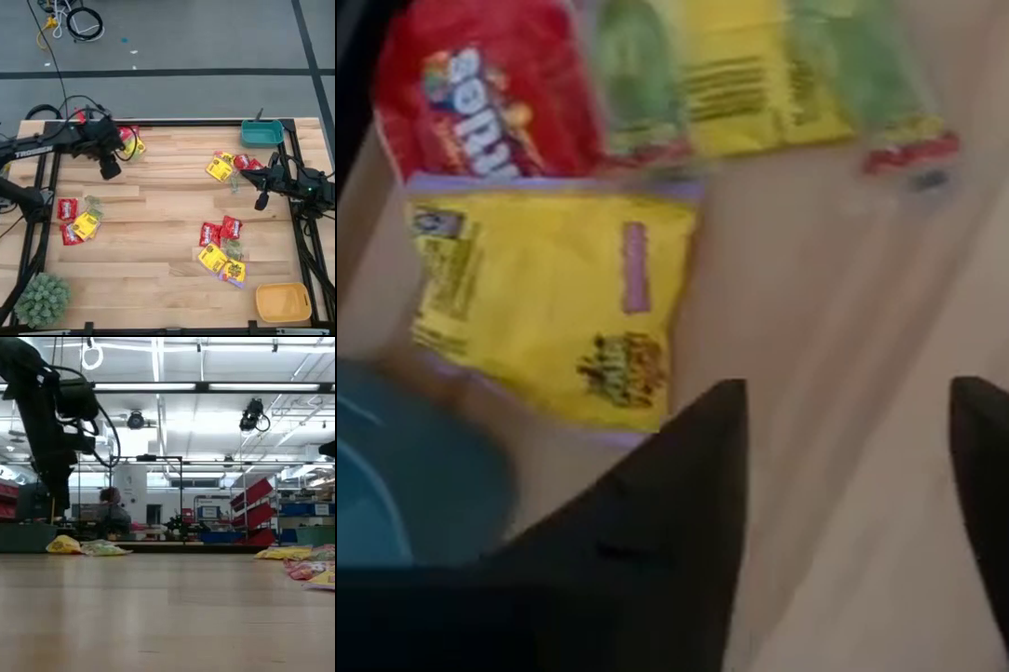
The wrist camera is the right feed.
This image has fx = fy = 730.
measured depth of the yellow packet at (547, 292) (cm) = 19.5
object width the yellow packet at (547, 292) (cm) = 7.1
